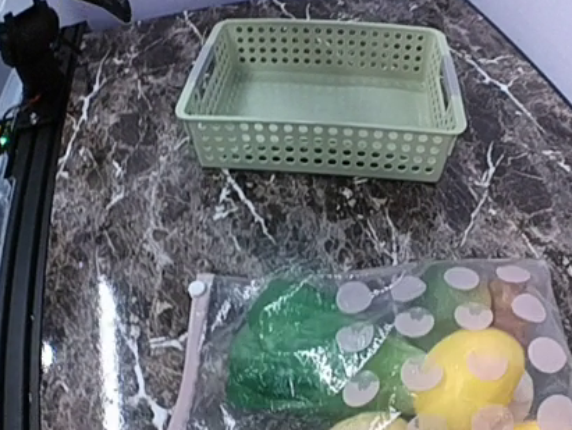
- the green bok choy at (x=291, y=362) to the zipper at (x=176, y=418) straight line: 5 in
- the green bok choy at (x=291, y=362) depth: 13 in
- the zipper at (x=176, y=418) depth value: 14 in
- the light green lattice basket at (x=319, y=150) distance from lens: 19 in
